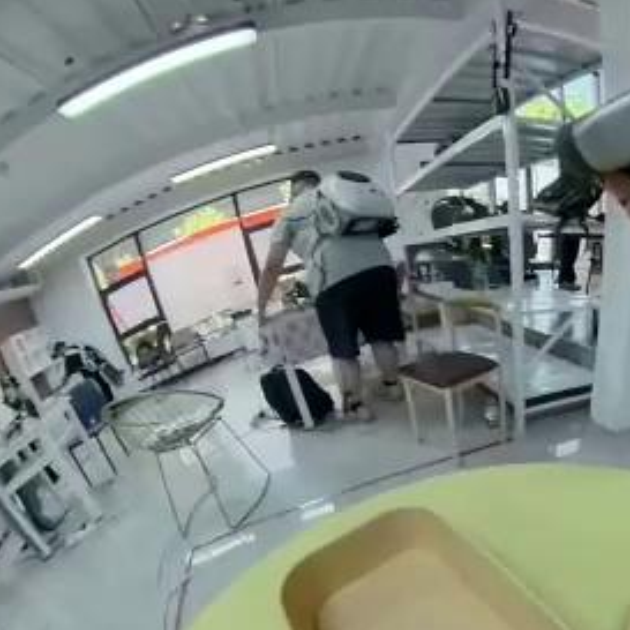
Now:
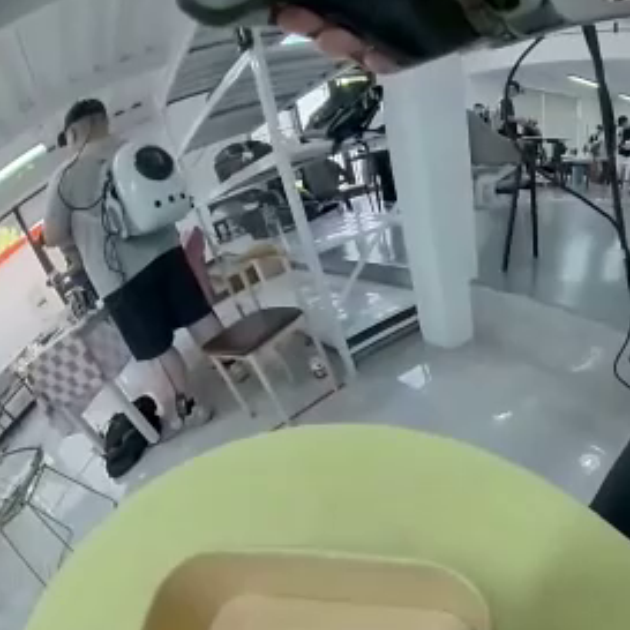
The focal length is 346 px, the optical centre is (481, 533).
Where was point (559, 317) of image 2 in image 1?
out of view
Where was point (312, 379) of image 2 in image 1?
[483, 426]
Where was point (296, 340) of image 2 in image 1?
[477, 388]
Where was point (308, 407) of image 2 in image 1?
[474, 450]
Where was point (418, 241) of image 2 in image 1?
[611, 328]
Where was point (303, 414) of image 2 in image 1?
[469, 455]
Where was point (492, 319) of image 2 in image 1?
out of view
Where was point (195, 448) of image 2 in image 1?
[355, 450]
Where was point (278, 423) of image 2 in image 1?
[445, 456]
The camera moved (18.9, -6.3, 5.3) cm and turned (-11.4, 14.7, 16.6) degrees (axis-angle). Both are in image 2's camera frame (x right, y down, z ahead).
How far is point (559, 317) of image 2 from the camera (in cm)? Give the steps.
Match in image 1: out of view, so can't triangulate
Depth by eye ≈ 126.1 cm
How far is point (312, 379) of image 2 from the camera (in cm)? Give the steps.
Match in image 1: (483, 426)
Lens distortion: too large to triangulate
Depth by eye ≈ 157.8 cm
